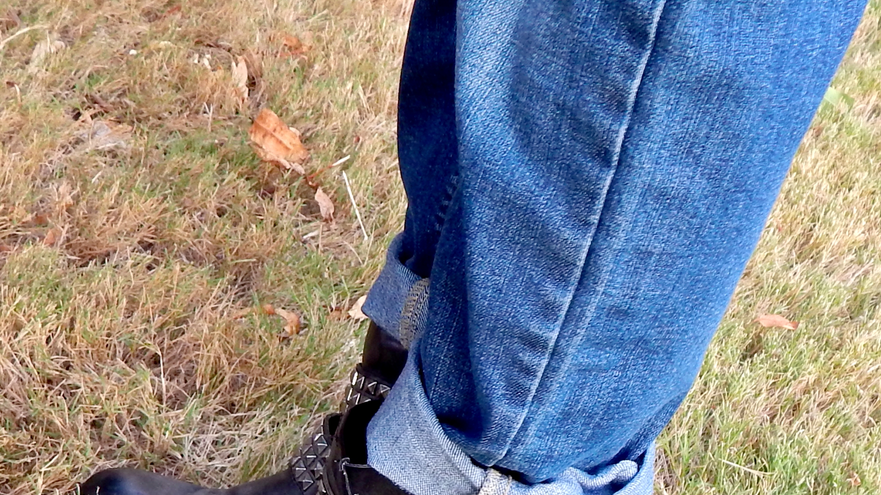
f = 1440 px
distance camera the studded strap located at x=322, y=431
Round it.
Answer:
80 cm
